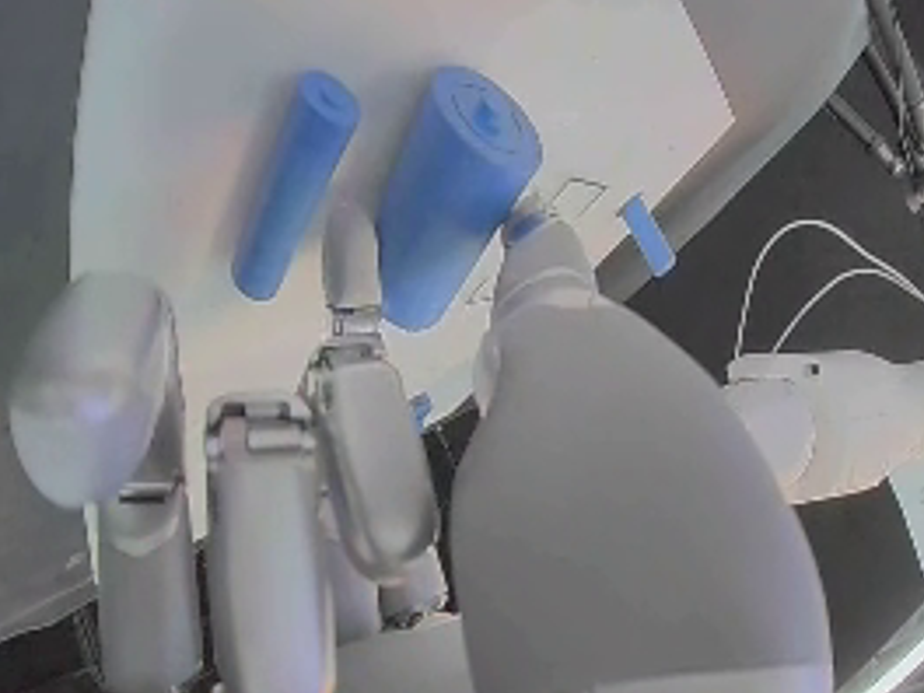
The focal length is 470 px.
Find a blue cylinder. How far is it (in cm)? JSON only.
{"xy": [316, 127], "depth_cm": 9.4}
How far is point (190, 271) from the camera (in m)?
0.119
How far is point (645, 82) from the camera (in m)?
0.177
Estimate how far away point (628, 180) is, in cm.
25.2
